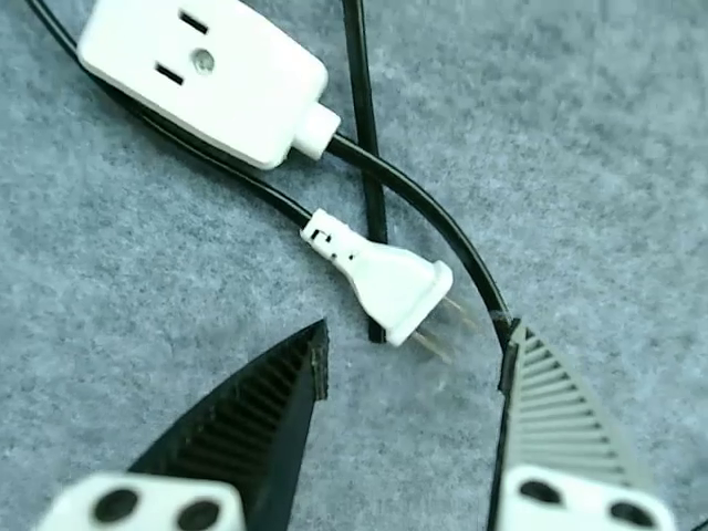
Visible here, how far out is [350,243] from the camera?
129mm

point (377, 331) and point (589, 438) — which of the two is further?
point (377, 331)

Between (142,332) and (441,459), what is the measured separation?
0.099 meters

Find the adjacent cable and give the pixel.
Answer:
(437,216)

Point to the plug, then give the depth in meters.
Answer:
(388, 289), 0.130 meters

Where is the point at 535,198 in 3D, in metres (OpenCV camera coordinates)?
(0.048, -0.018, 0.132)

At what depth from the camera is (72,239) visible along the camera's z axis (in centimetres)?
14.0

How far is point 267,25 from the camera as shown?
107mm

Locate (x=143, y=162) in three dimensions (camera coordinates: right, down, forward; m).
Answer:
(-0.056, -0.028, 0.133)

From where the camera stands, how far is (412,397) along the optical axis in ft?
0.493

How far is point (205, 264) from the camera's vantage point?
0.141m

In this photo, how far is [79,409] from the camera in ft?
0.507

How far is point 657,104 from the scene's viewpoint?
0.124 metres

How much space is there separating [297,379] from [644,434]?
11.3 cm

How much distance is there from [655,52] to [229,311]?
5.07 inches

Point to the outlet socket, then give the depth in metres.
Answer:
(205,79), 0.109 metres

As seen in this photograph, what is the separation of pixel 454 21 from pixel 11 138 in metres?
0.118

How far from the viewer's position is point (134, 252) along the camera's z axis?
5.53 inches

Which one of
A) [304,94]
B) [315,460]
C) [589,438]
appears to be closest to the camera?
[589,438]

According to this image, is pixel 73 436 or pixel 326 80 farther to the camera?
pixel 73 436
